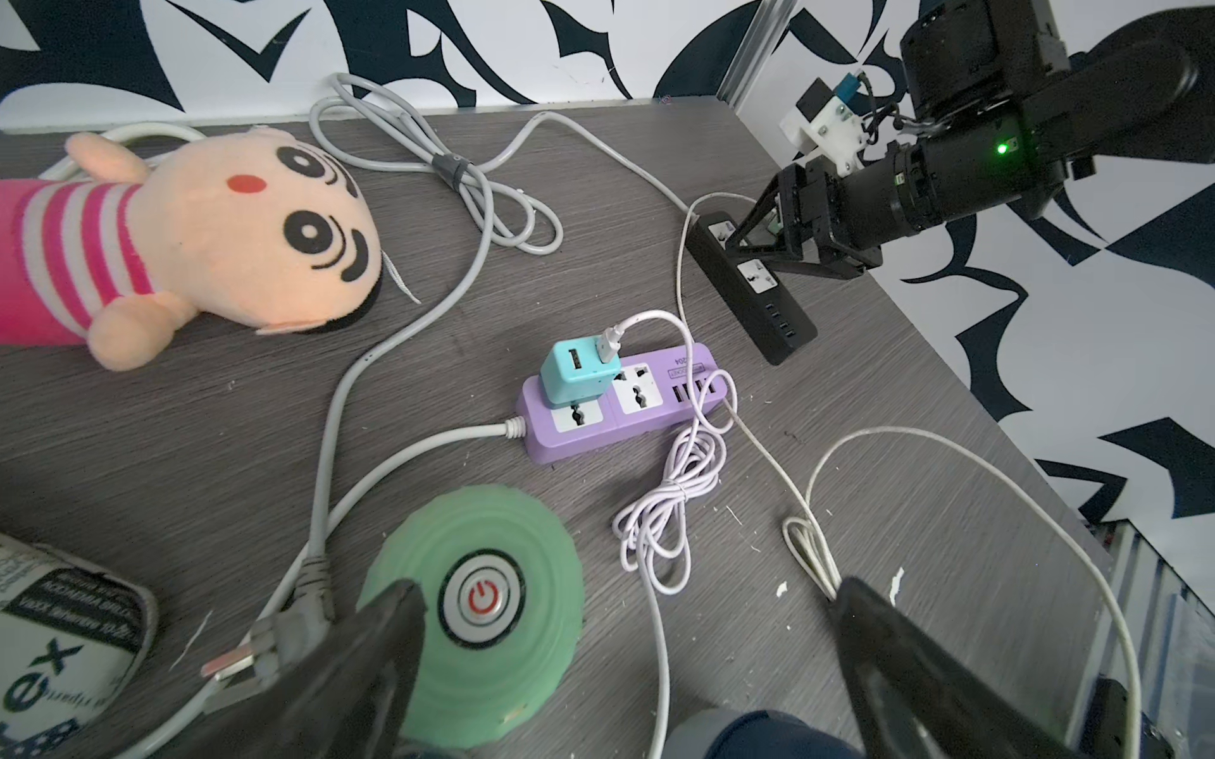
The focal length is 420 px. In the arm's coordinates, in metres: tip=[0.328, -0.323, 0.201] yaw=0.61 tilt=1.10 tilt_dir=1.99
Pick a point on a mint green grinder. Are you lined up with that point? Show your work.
Mint green grinder: pixel (483, 546)
Going straight down, the gripper lands at: (552, 629)
Error right in the picture: about -0.028 m
Error up in the picture: about 0.023 m
Picture right, in the arm's axes = (cos(yaw), sin(yaw)) = (cos(0.61), sin(0.61)) = (0.820, 0.573)
Picture up, in the arm's axes = (-sin(yaw), cos(yaw)) = (-0.573, 0.820)
Move = error right * picture right + error up * picture up = -0.028 * (0.820, 0.573) + 0.023 * (-0.573, 0.820) = (-0.036, 0.003) m
Target = tip + move = (0.328, -0.323) + (-0.036, 0.003) = (0.292, -0.320) m
Distance to move = sqrt((-0.036)^2 + 0.003^2) = 0.036 m
Lined up (within 0.02 m)? 0.036 >= 0.02, so no
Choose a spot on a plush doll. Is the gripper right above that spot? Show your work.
Plush doll: pixel (238, 233)
Going straight down, the gripper lands at: (552, 629)
Error right in the picture: about -0.163 m
Error up in the picture: about 0.153 m
Picture right, in the arm's axes = (cos(yaw), sin(yaw)) = (cos(0.61), sin(0.61)) = (0.820, 0.573)
Picture up, in the arm's axes = (-sin(yaw), cos(yaw)) = (-0.573, 0.820)
Move = error right * picture right + error up * picture up = -0.163 * (0.820, 0.573) + 0.153 * (-0.573, 0.820) = (-0.221, 0.032) m
Target = tip + move = (0.328, -0.323) + (-0.221, 0.032) = (0.107, -0.291) m
Distance to move = sqrt((-0.221)^2 + 0.032^2) = 0.223 m
Lined up (within 0.02 m)? 0.223 >= 0.02, so no
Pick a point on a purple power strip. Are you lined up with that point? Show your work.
Purple power strip: pixel (643, 404)
Going straight down, the gripper lands at: (552, 629)
Error right in the picture: about 0.072 m
Error up in the picture: about 0.138 m
Picture right, in the arm's axes = (cos(yaw), sin(yaw)) = (cos(0.61), sin(0.61)) = (0.820, 0.573)
Picture up, in the arm's axes = (-sin(yaw), cos(yaw)) = (-0.573, 0.820)
Move = error right * picture right + error up * picture up = 0.072 * (0.820, 0.573) + 0.138 * (-0.573, 0.820) = (-0.020, 0.154) m
Target = tip + move = (0.328, -0.323) + (-0.020, 0.154) = (0.308, -0.169) m
Distance to move = sqrt((-0.020)^2 + 0.154^2) = 0.155 m
Lined up (within 0.02 m)? 0.155 >= 0.02, so no
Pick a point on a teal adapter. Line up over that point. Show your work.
Teal adapter: pixel (576, 377)
Going straight down, the gripper lands at: (552, 629)
Error right in the picture: about 0.012 m
Error up in the picture: about 0.120 m
Picture right, in the arm's axes = (cos(yaw), sin(yaw)) = (cos(0.61), sin(0.61)) = (0.820, 0.573)
Picture up, in the arm's axes = (-sin(yaw), cos(yaw)) = (-0.573, 0.820)
Move = error right * picture right + error up * picture up = 0.012 * (0.820, 0.573) + 0.120 * (-0.573, 0.820) = (-0.059, 0.105) m
Target = tip + move = (0.328, -0.323) + (-0.059, 0.105) = (0.269, -0.218) m
Distance to move = sqrt((-0.059)^2 + 0.105^2) = 0.120 m
Already lined up (within 0.02 m)? 0.120 >= 0.02, so no
